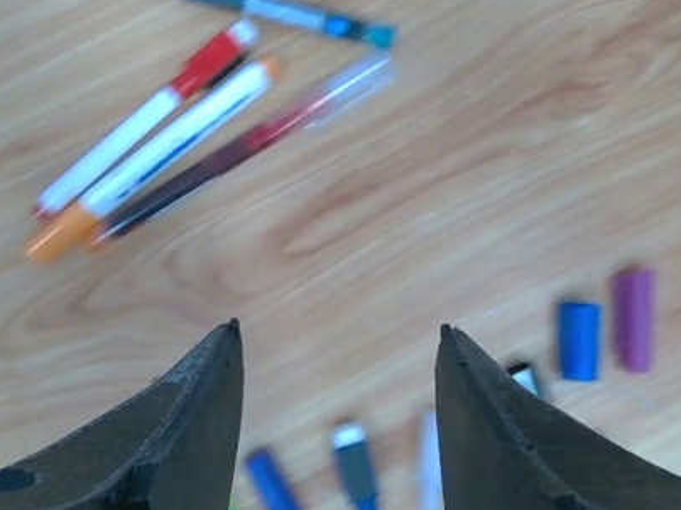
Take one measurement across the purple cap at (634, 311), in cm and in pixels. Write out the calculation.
Real size ~ 4.1 cm
Edges: (634, 269), (634, 372)
Size in pixels = 372 - 269 = 103 px
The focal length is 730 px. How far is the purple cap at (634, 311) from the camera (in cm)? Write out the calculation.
Distance = focal length * real size / size in pixels = 730 * 4.1 / 103 = 29.1 cm
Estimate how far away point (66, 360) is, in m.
0.293
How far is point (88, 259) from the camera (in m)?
0.294
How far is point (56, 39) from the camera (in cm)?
29.4
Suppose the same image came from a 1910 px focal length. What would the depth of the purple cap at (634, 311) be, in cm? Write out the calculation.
Distance = focal length * real size / size in pixels = 1910 * 4.1 / 103 = 76.0 cm
